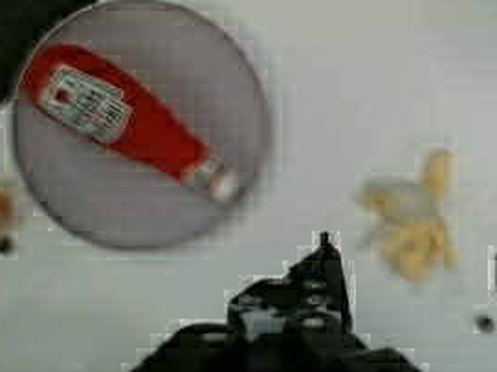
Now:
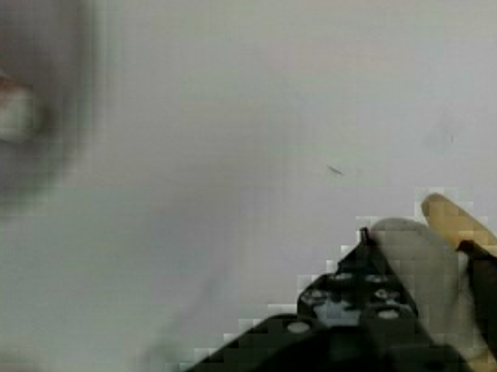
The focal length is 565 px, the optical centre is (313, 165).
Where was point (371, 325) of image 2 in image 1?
on the gripper
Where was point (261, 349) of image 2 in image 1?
on the gripper
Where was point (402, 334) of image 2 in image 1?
on the gripper
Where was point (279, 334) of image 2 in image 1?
on the gripper
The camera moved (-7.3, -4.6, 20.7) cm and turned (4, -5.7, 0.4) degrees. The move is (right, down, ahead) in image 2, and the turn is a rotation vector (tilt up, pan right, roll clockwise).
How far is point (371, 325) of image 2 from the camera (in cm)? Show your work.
In image 1: it moves with the camera, so can't triangulate
Depth ≈ 10.7 cm
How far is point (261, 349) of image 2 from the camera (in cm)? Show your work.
In image 1: it moves with the camera, so can't triangulate
Depth ≈ 10.0 cm
